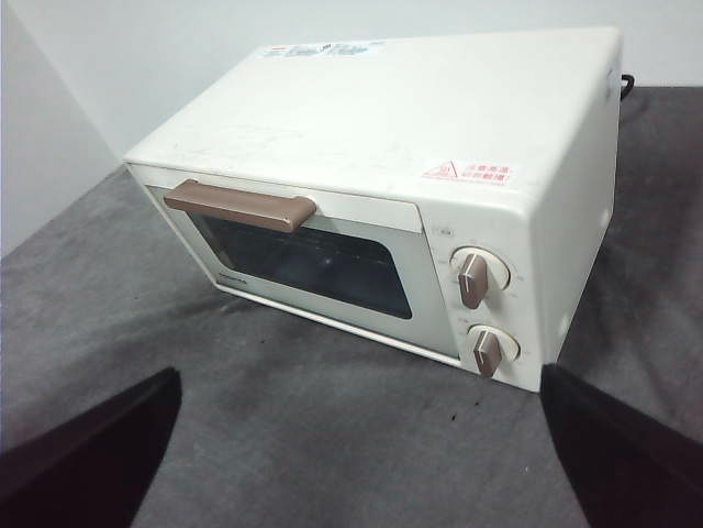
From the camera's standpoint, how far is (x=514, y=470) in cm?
35.7

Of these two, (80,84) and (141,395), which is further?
(80,84)

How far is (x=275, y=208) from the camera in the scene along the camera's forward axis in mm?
337

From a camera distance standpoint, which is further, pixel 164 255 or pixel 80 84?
pixel 80 84

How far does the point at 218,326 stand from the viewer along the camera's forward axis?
54.9cm

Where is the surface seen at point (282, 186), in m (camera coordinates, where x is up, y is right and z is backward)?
(0.052, -0.053, -0.341)

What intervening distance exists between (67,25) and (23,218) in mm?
583

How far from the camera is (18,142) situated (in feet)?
4.396

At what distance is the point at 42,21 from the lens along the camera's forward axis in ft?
3.797

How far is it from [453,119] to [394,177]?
6.4 cm

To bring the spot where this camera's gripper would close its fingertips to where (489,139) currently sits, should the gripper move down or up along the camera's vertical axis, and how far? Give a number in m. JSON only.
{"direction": "up", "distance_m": 0.103}

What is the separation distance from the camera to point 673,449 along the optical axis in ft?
0.266

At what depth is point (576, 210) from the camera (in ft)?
1.071

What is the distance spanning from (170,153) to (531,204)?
300 mm

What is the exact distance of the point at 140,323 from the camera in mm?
590

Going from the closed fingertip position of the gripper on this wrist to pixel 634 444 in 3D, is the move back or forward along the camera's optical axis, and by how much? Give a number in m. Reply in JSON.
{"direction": "back", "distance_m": 0.038}

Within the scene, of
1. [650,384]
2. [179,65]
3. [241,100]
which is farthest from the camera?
[179,65]

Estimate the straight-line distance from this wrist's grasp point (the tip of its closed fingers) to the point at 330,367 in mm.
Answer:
351

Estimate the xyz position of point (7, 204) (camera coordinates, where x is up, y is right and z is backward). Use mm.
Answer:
(161, -976, -1373)

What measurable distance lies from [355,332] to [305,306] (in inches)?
2.34

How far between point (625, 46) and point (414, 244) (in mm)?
492

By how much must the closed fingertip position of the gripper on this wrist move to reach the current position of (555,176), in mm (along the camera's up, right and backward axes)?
(76, 104, -146)

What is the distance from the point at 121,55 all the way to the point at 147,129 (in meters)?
0.222

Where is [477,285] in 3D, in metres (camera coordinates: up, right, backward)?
(-0.013, 0.067, -0.282)

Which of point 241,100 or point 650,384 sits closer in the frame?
point 650,384

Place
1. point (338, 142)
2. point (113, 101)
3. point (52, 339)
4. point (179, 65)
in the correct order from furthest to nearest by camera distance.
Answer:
point (113, 101) > point (179, 65) > point (52, 339) > point (338, 142)

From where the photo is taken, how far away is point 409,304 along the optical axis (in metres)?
0.372
